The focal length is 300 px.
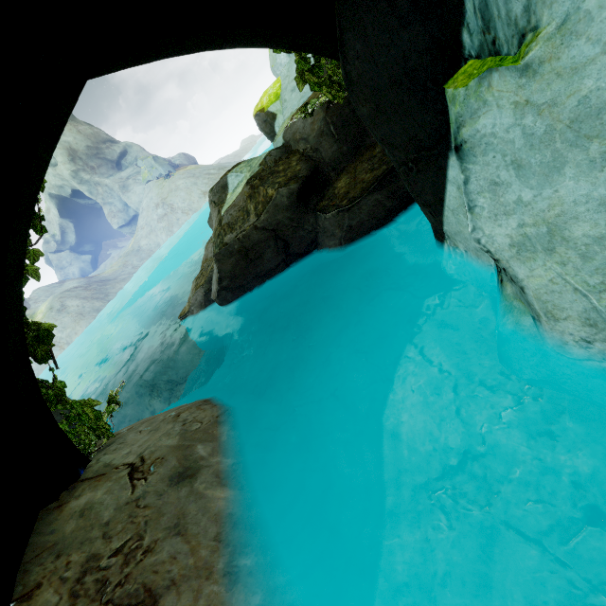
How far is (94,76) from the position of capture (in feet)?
9.82

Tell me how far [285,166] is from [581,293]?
552cm

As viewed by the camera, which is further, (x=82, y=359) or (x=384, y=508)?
(x=82, y=359)

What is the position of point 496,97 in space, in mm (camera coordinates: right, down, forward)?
(964, -1026, 1509)

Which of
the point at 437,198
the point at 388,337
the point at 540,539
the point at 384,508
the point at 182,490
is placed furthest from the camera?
the point at 388,337

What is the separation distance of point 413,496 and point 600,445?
4.99 feet

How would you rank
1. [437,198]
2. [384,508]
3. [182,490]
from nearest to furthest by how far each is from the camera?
1. [384,508]
2. [437,198]
3. [182,490]

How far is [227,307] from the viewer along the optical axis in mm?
7434

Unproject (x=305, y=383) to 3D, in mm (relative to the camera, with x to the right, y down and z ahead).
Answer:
(34, 1169, 4375)

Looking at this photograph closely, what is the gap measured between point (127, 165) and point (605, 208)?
7118cm

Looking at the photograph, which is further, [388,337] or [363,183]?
[363,183]

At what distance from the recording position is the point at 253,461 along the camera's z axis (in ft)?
11.8

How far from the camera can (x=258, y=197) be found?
599 centimetres

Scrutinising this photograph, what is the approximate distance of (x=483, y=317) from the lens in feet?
11.4

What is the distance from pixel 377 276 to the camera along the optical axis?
5.01 metres

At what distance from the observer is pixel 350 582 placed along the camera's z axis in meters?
2.40

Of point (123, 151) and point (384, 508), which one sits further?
point (123, 151)

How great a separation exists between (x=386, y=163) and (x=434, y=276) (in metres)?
1.93

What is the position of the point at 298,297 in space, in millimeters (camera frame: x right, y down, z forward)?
(-89, -109, 6324)

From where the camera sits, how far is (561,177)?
1.51 meters

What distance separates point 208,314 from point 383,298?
545 cm

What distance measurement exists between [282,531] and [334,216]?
172 inches

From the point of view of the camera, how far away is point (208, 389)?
18.9 ft
